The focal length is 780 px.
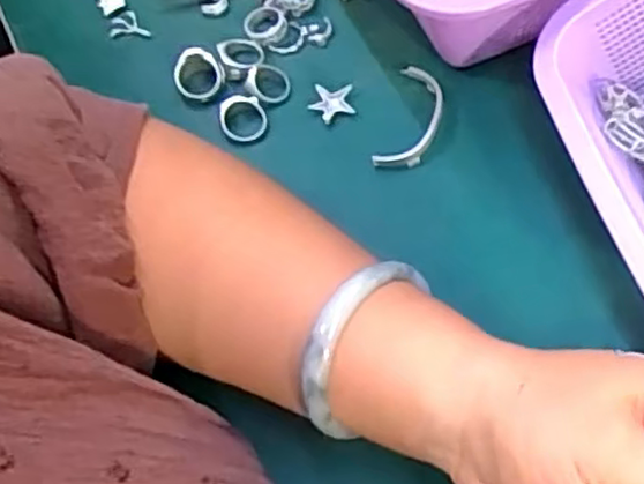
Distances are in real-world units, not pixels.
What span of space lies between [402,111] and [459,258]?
0.09 m

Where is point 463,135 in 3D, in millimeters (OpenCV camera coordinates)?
(76, -56, 407)

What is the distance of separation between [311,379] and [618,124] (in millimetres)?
198

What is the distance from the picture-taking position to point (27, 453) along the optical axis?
0.22 metres

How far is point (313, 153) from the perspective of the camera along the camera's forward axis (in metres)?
0.42

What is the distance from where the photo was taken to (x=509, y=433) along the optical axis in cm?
22.3

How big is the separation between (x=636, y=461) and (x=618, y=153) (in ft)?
0.61

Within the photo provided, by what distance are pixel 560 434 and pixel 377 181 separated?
0.713ft

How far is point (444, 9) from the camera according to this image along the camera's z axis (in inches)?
13.63

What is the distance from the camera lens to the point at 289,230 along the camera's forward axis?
0.30 meters

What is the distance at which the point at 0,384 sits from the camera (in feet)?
0.76

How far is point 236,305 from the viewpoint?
302mm

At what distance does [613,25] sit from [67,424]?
0.29 m

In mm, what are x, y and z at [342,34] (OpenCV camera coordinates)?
(14, -118, 450)

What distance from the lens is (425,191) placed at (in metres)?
0.40

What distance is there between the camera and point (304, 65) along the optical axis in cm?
44.2

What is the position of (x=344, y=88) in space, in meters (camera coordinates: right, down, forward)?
(0.015, -0.082, 0.426)

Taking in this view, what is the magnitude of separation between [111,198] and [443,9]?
0.16m
